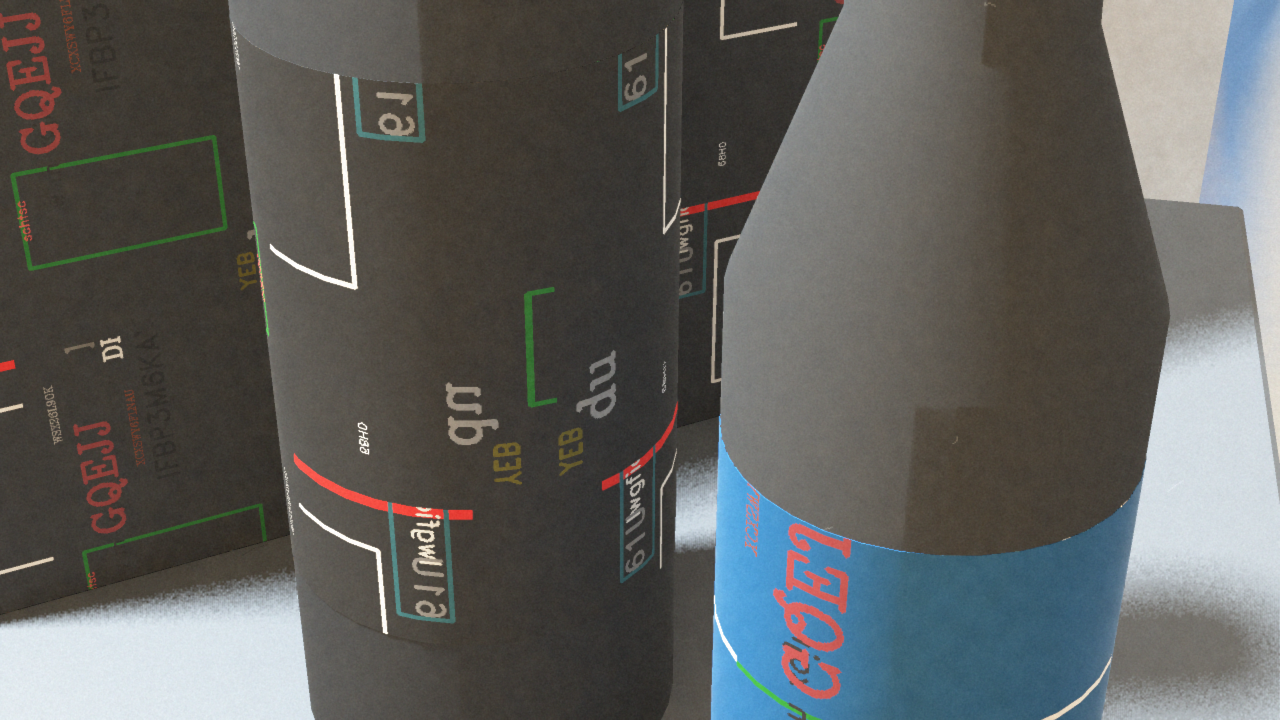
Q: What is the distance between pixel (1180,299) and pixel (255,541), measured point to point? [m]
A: ~0.268 meters
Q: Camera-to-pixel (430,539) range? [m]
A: ~0.332 meters
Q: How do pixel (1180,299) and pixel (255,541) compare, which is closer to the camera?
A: Pixel (255,541)
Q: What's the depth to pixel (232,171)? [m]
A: ~0.388 meters
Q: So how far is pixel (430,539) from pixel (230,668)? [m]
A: ~0.090 meters
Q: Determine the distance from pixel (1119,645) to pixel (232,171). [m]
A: ~0.213 meters
